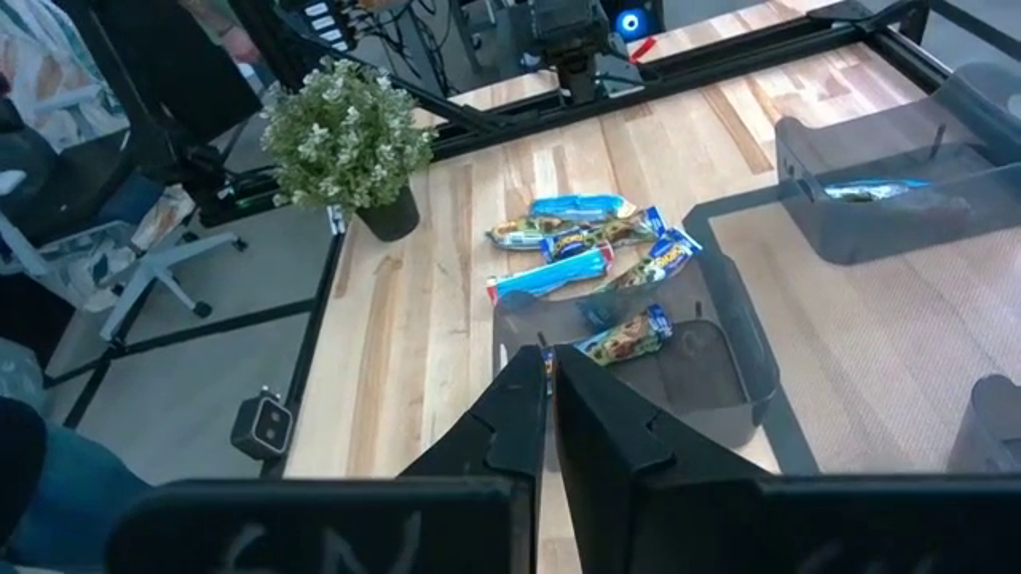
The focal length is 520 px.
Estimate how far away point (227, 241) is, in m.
2.299
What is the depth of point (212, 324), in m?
2.034
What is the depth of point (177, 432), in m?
1.702
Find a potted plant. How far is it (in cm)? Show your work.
Pixel: (345, 144)
Opposite edges: (265, 114), (417, 168)
Size in the image = √((417 − 265)² + (168 − 114)²) = 161 px
True size ≈ 17.3 cm
Depth = focal length × true size ÷ size in the image = 520 × 17.3 ÷ 161 = 55.9 cm
